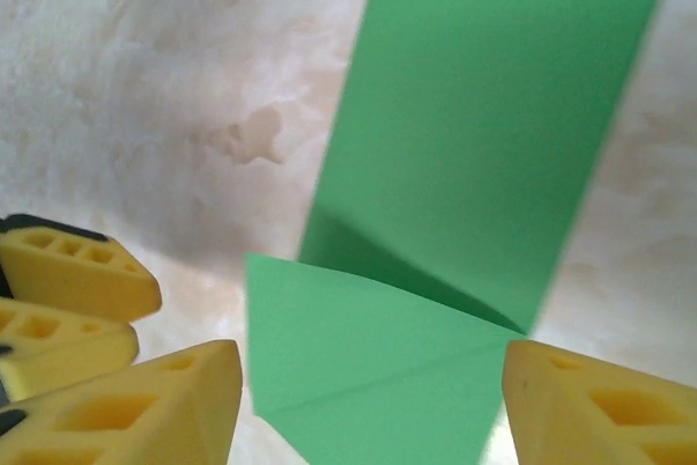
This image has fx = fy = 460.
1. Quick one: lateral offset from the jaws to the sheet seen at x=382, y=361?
0.4 centimeters to the right
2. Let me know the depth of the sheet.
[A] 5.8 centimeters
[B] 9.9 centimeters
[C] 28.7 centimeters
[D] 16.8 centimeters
[D] 16.8 centimeters
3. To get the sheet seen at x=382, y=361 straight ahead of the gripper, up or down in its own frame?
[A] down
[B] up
[A] down
